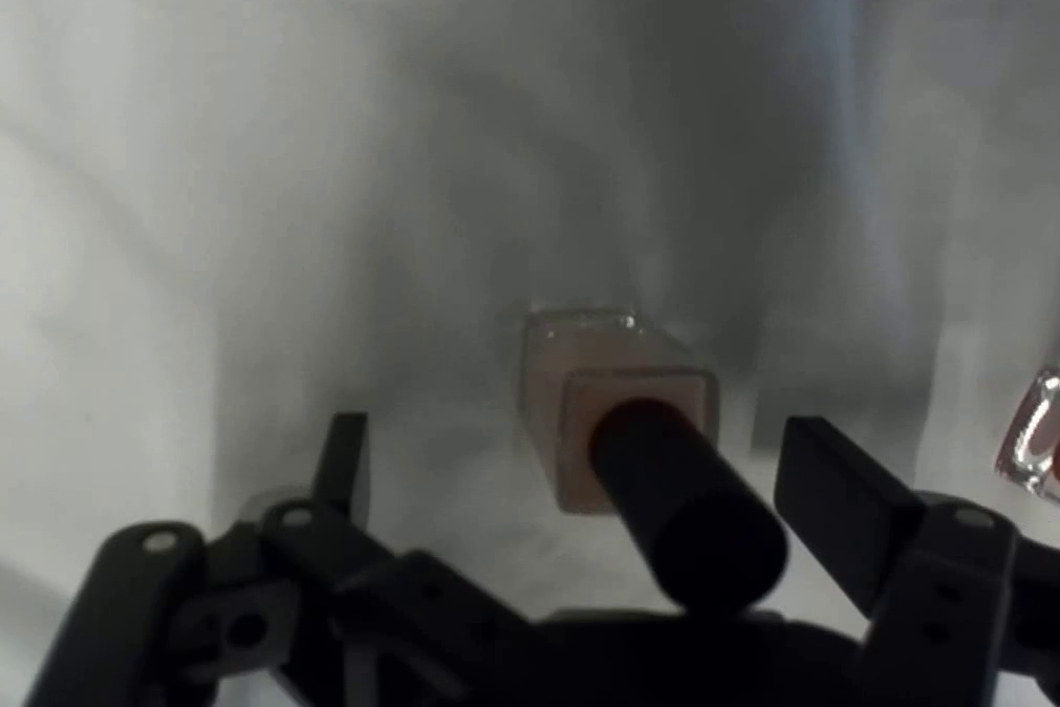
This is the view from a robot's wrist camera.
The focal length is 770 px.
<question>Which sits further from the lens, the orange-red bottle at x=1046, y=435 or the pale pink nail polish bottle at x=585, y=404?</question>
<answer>the orange-red bottle</answer>
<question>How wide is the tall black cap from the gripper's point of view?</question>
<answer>16 millimetres</answer>
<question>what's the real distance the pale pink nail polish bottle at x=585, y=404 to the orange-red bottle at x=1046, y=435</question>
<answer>118 millimetres</answer>
